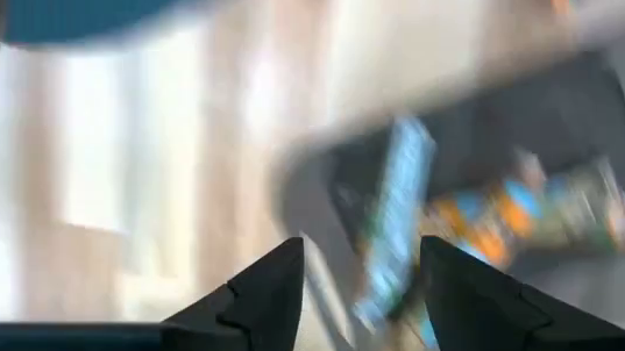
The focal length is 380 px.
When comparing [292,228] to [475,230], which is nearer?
[475,230]

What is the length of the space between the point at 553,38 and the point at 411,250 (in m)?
0.148

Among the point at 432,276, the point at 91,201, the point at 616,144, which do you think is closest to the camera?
the point at 432,276

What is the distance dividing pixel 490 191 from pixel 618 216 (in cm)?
6.8

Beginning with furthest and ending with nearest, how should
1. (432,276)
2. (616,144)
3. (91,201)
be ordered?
1. (91,201)
2. (616,144)
3. (432,276)

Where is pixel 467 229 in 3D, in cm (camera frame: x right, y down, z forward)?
(9.6, 3.3, 22.8)

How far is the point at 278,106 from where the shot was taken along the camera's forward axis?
0.238 m

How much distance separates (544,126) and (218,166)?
0.660 ft

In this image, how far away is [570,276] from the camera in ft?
0.733

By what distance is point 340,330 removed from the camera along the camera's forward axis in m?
0.253

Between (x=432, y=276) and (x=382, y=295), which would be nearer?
(x=432, y=276)

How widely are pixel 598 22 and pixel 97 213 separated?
1.099 ft

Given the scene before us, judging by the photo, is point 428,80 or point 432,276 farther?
point 428,80

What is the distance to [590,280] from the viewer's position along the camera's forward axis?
0.728 feet

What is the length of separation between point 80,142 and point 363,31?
0.201 meters

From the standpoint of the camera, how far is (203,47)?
0.239 m

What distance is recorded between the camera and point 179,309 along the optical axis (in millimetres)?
270

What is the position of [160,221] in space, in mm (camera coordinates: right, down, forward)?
(-104, 32, 261)

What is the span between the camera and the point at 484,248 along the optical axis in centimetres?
22.6

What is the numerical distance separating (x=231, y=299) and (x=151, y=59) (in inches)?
8.65

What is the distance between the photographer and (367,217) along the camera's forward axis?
0.784ft

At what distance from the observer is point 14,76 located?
0.262 m

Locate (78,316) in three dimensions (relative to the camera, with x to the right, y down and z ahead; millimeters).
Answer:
(-175, 106, 284)
